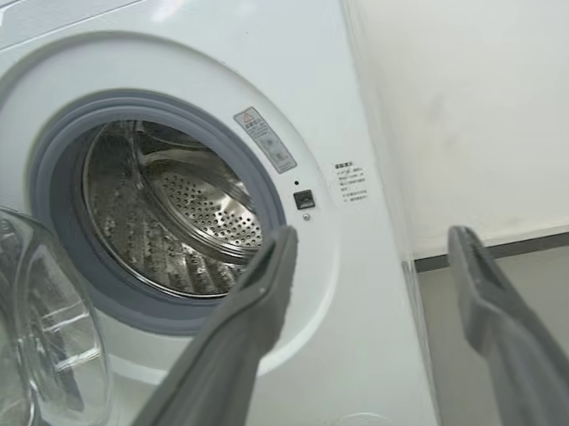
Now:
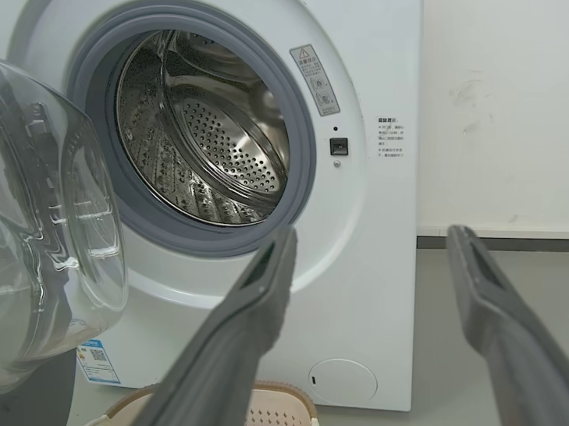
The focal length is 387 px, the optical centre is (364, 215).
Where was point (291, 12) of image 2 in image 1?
[226, 80]
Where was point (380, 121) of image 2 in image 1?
[337, 167]
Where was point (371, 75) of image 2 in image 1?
[317, 125]
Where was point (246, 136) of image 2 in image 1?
[228, 198]
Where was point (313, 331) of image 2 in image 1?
[322, 389]
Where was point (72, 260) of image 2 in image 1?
[46, 377]
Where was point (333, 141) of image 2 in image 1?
[297, 195]
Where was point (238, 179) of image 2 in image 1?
[229, 240]
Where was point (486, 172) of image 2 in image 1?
[476, 182]
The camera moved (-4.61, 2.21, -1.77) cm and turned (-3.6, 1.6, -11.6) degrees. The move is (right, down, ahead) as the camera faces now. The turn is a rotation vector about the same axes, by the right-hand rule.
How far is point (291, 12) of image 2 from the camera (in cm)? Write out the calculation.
Match in image 1: (226, 80)
Lens distortion: small
Corrected for the turn = (226, 80) rotated by (3.6, -1.6, 11.6) degrees = (244, 23)
Disparity in x = 244 - 291 = -47 px
Pixels from centre = 244 - 364 = -120 px
Depth = (focal length * move right - pixels from centre * move ahead) / disparity = (387 * (-4.61) - (-120) * (-1.77)) / (-47) = (-1784.07 - 212.4) / (-47) = -1996.47 / (-47) = 42.5 cm
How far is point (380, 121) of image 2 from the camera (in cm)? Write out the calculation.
Match in image 1: (337, 167)
Lens distortion: small
Corrected for the turn = (337, 167) rotated by (3.6, -1.6, 11.6) degrees = (339, 137)
Disparity in x = 339 - 380 = -41 px
Pixels from centre = 339 - 364 = -25 px
Depth = (focal length * move right - pixels from centre * move ahead) / disparity = (387 * (-4.61) - (-25) * (-1.77)) / (-41) = (-1784.07 - 44.25) / (-41) = -1828.32 / (-41) = 44.6 cm
